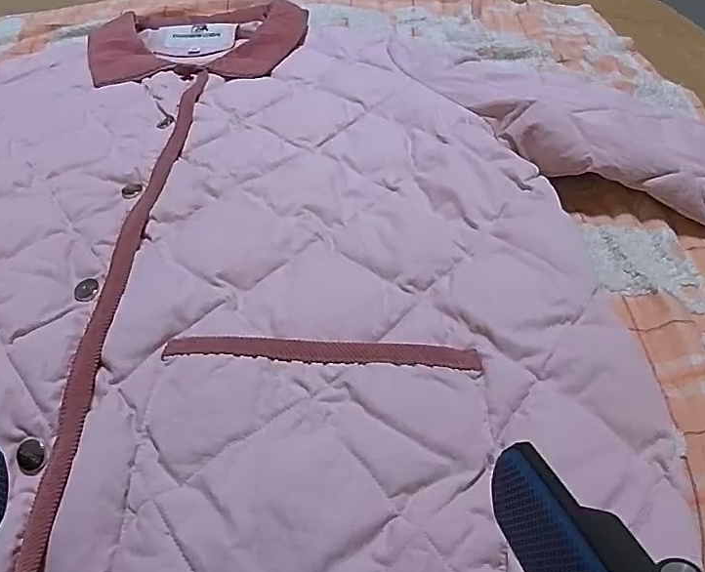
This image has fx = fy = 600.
* **the spot at pixel [324, 13] camera depth:** 68.1 centimeters
* **depth of the spot at pixel [103, 568]:** 18.5 centimeters
* **nearer the camera, the spot at pixel [420, 425] or the spot at pixel [611, 537]:** the spot at pixel [611, 537]
* **farther of the spot at pixel [47, 292] and the spot at pixel [539, 541]:** the spot at pixel [47, 292]
* **the spot at pixel [251, 562] distance from lens:** 18.6 centimeters
* **measured distance the spot at pixel [539, 541] to the spot at pixel [611, 537]:** 1.5 centimeters
